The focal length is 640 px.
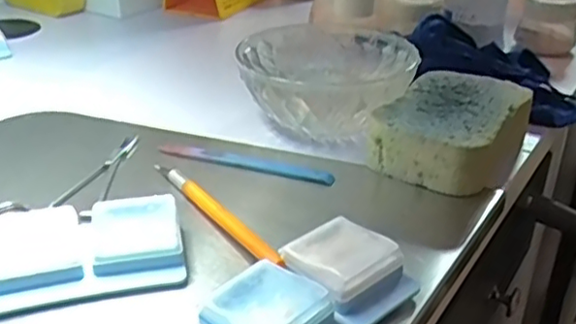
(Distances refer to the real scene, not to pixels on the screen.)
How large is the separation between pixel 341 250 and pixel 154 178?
0.136 meters

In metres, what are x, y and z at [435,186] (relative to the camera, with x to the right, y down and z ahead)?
(0.086, 0.014, 0.372)

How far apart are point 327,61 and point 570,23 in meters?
0.266

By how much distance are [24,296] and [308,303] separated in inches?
4.94

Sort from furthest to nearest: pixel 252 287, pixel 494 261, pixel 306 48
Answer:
1. pixel 494 261
2. pixel 306 48
3. pixel 252 287

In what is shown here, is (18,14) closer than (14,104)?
No

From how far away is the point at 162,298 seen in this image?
11.40 inches

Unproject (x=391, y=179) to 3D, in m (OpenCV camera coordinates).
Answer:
(0.063, 0.011, 0.389)

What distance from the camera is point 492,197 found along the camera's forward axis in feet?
1.244

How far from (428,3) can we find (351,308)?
14.39 inches

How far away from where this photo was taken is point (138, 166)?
394 millimetres

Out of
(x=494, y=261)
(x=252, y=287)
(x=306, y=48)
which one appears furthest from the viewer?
(x=494, y=261)

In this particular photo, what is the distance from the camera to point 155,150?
413 mm

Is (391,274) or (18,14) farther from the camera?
(18,14)

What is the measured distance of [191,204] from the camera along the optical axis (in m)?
0.355

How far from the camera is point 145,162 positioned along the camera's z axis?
398 millimetres

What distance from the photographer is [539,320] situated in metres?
0.819

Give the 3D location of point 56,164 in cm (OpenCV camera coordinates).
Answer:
(-14.6, 0.2, 40.9)

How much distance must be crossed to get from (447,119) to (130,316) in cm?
22.1

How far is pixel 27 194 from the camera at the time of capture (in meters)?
0.386

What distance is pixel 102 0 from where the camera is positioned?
68.4 cm

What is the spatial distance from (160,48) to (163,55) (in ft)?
0.056

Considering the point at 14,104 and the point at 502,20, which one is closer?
the point at 14,104
